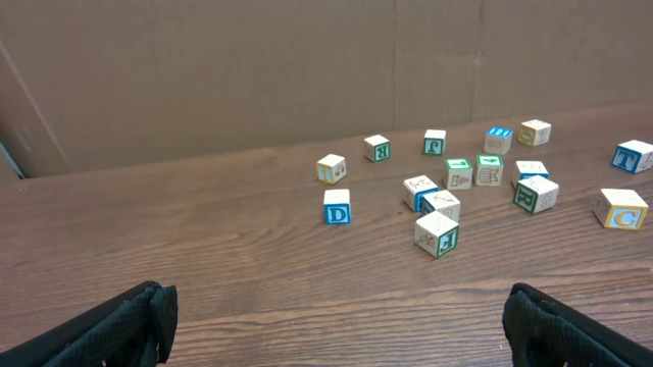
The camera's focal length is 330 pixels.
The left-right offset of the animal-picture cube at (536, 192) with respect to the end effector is 0.229 m right.
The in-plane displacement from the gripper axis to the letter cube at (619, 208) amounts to 0.292 m right and 0.094 m down.
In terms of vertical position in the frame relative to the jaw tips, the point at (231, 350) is further down.
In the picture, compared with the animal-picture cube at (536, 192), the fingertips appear lower.
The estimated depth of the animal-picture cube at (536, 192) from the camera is 0.360 m.
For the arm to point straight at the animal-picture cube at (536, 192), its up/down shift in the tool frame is 0.094 m down.
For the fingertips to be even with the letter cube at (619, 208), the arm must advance 0.213 m.
